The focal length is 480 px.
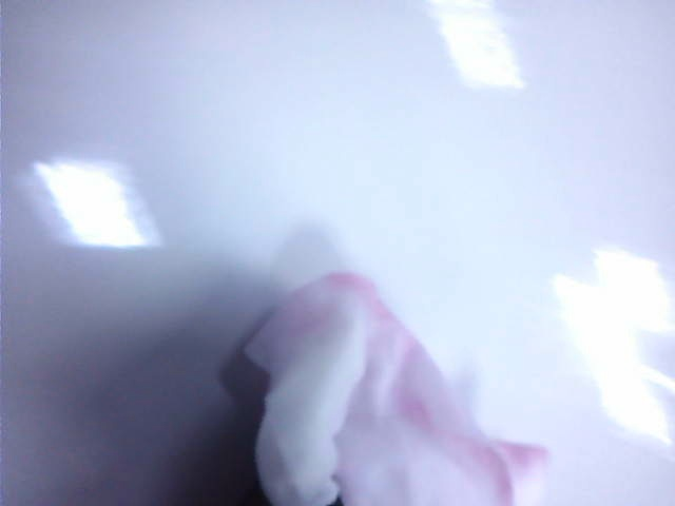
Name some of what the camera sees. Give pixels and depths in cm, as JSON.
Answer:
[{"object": "wet wipes", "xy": [358, 412], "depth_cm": 10.9}, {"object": "glossy table", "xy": [316, 127], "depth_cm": 10.4}]

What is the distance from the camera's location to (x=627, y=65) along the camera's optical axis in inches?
5.39

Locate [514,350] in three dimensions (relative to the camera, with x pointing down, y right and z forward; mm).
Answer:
(25, 43, 123)

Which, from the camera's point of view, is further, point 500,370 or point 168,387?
point 500,370

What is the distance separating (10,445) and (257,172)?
0.066 m

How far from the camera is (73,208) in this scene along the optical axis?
3.43 inches

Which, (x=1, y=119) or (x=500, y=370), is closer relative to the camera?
(x=1, y=119)

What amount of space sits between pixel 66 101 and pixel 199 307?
44mm

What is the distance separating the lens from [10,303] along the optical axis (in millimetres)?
83

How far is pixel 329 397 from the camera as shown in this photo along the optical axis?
103mm

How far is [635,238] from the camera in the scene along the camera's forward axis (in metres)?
0.138

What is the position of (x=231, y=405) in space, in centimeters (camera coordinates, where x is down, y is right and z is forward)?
(3.1, -2.3, 9.7)

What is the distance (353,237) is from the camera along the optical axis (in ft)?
0.350

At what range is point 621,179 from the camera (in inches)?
5.36

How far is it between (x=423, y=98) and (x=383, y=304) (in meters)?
0.049

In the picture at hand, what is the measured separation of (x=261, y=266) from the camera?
0.099 m

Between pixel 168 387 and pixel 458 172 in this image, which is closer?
pixel 168 387

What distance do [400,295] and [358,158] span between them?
33 millimetres
